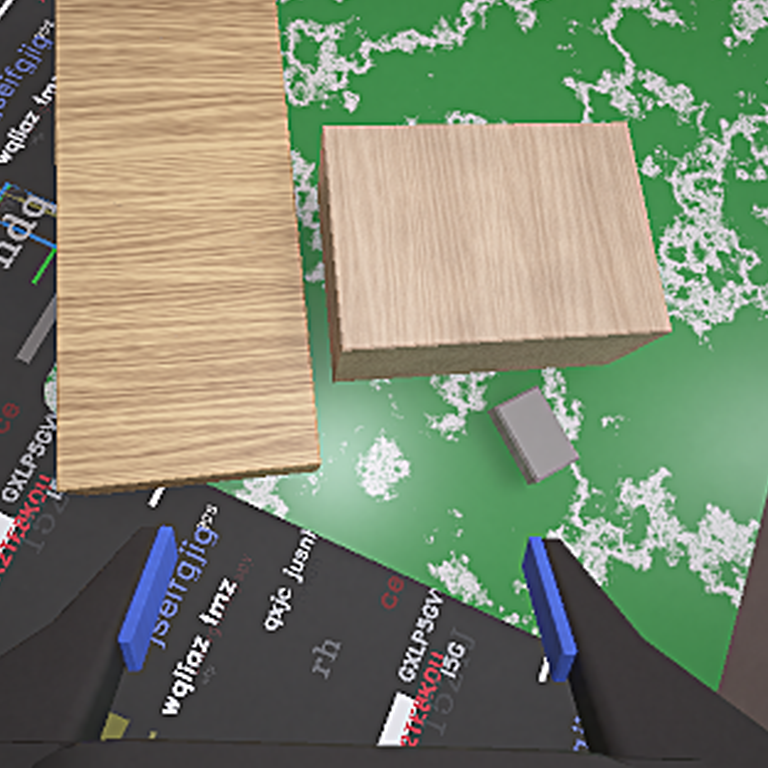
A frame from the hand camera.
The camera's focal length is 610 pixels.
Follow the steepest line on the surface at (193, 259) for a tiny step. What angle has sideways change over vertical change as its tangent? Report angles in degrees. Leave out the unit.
90
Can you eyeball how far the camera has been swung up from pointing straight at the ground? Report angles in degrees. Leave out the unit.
16
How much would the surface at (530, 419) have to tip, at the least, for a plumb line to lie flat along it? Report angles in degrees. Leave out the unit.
90
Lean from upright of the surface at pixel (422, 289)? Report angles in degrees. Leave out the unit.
90
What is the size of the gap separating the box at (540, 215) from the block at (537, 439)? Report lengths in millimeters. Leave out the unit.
9
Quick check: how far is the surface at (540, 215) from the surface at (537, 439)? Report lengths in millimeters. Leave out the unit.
95
